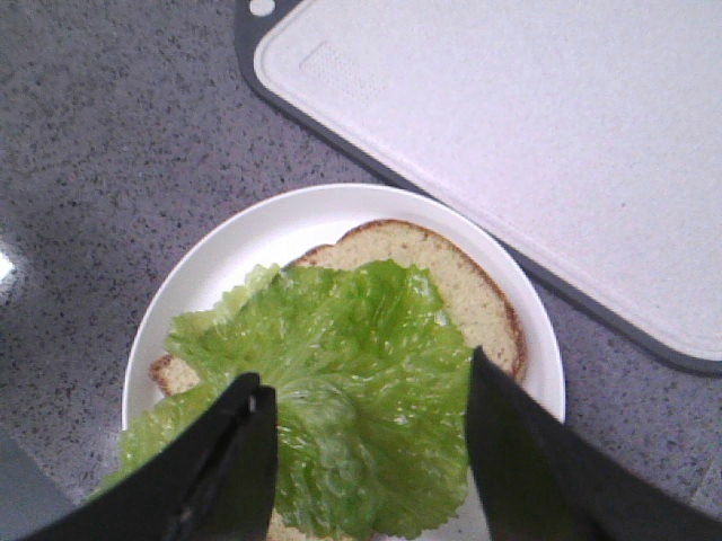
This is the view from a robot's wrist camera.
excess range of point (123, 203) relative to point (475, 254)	47 millimeters
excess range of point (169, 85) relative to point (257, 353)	111 millimeters
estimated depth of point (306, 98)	314 millimeters
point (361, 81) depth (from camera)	317 millimeters
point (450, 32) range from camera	328 millimeters
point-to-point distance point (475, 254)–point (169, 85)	209 millimeters
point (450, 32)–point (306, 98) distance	95 millimeters
